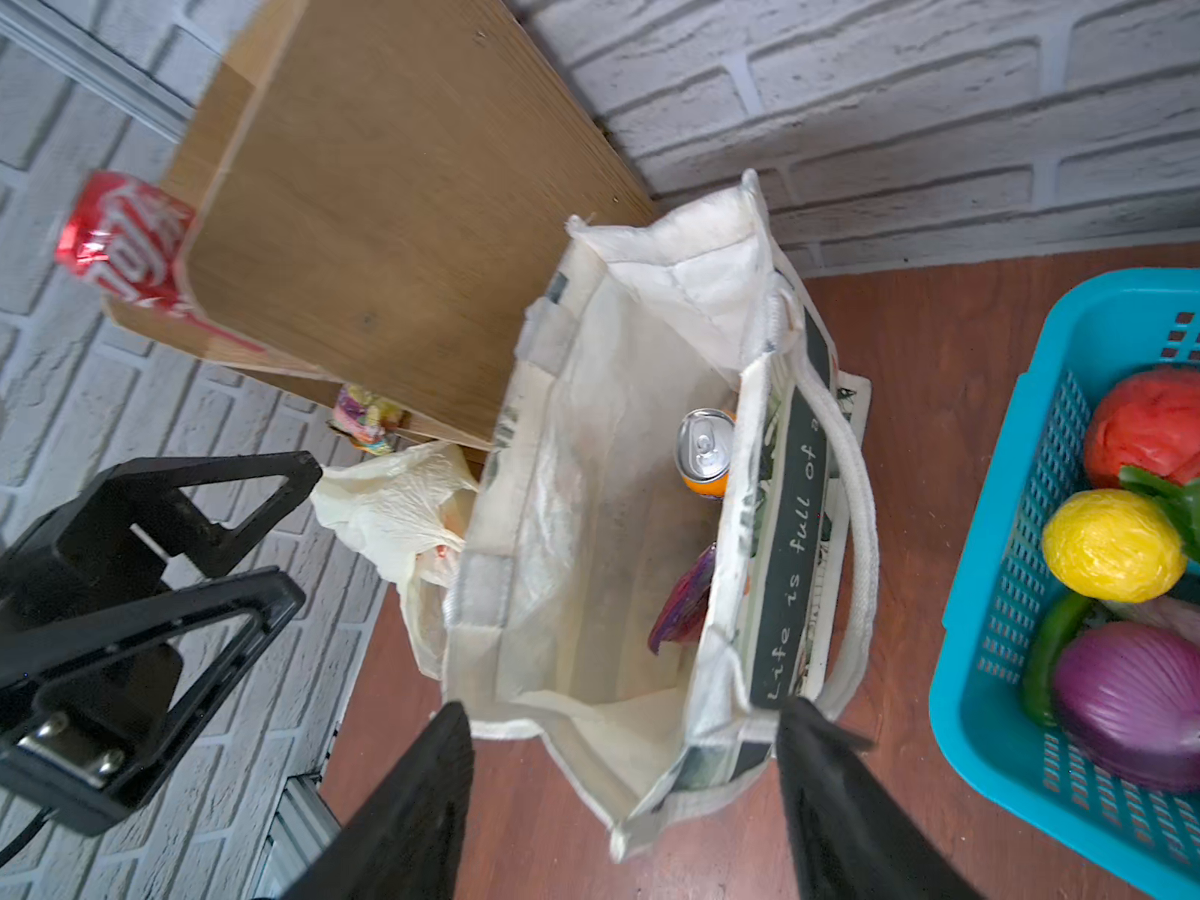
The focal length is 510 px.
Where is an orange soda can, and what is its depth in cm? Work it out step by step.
Location: (705, 433)
Edge pixels: (699, 493), (707, 408)
Apparent size = √((707 - 699)² + (493 - 408)²) = 85 px
Actual size ≈ 5.9 cm
Distance = focal length · actual size / apparent size = 510 · 5.9 / 85 = 35.4 cm
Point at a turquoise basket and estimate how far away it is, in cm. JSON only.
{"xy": [1144, 307], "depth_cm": 26.8}
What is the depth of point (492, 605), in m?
0.294
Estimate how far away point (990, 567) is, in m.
0.263
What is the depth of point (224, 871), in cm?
70.0
